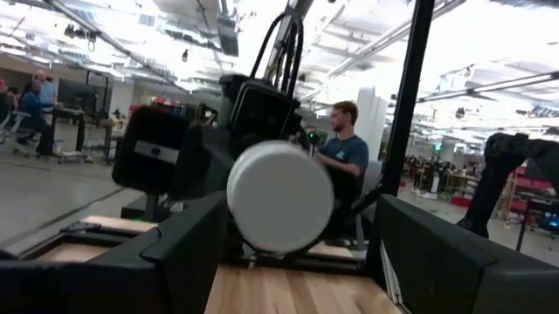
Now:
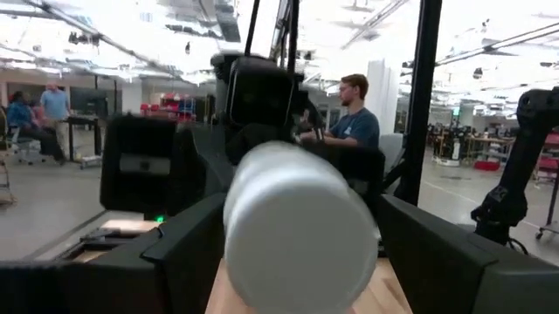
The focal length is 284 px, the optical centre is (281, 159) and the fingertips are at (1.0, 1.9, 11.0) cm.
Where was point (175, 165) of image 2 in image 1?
[183, 156]
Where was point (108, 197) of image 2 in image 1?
[119, 176]
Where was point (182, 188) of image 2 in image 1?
[186, 175]
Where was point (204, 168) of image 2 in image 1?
[208, 161]
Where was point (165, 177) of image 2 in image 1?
[172, 164]
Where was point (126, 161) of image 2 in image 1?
[140, 146]
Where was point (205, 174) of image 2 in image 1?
[208, 166]
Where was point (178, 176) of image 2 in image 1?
[184, 166]
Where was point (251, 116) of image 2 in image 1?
[251, 127]
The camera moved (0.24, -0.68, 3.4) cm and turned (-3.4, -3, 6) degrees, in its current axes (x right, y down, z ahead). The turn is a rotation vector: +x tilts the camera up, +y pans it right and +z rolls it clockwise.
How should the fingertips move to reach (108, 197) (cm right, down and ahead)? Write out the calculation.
Match in image 1: (119, 176)
Lens distortion: small
Without the rotation = (119, 176) rotated by (3.4, 3, -6) degrees = (140, 174)
Shift in x = 140 - 108 = 32 px
Pixels from centre = 140 - 281 = -141 px
Depth = (focal length * move right - pixels from centre * move ahead) / shift = (284 * 0.24 - (-141) * 3.4) / 32 = (68.16 - (-479.4)) / 32 = 547.56 / 32 = 17.1 cm
Right of the camera = (x - centre x) * depth / focal length = (108 - 281) * 17.1 / 284 = -10.4 cm
Down from the camera = (y - centre y) * depth / focal length = (197 - 159) * 17.1 / 284 = 2.3 cm
From the fingertips = (right, down, depth) - fingertips = (-10.4, 2.3, 17.1) - (1.0, 1.9, 11.0) = (-11.4, 0.4, 6.1) cm
Between the fingers? no
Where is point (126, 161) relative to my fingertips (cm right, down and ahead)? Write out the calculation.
Match in image 1: (140, 146)
Lens distortion: small
Without the rotation = (140, 146) rotated by (3.4, 3, -6) degrees = (156, 143)
Shift in x = 156 - 126 = 30 px
Pixels from centre = 156 - 281 = -125 px
Depth = (focal length * move right - pixels from centre * move ahead) / shift = (284 * 0.24 - (-125) * 3.4) / 30 = (68.16 - (-425)) / 30 = 493.16 / 30 = 16.4 cm
Right of the camera: about -9.1 cm
Down from the camera: about 0.1 cm
From the fingertips = (right, down, depth) - fingertips = (-9.1, 0.1, 16.4) - (1.0, 1.9, 11.0) = (-10.1, -1.8, 5.4) cm
Between the fingers? no
